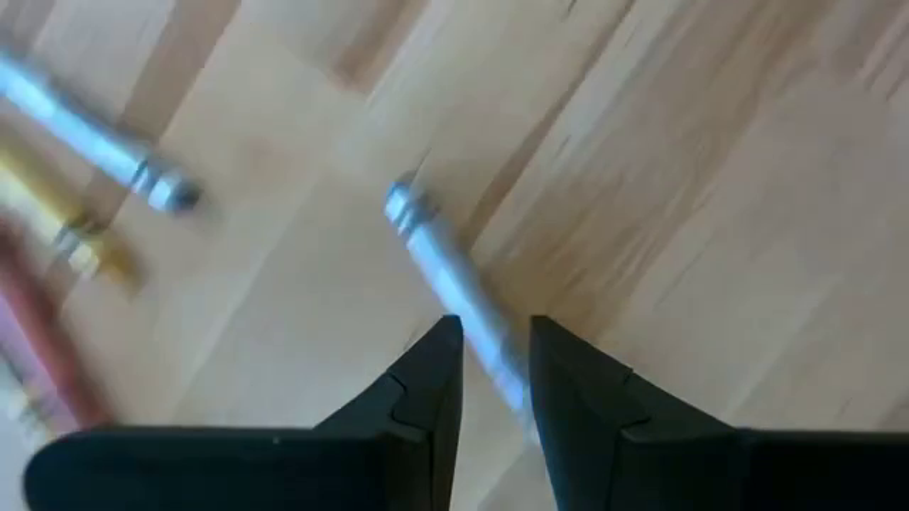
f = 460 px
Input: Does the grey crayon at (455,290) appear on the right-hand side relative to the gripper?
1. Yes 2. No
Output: 2
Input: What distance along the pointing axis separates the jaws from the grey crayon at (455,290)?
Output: 0.016 m
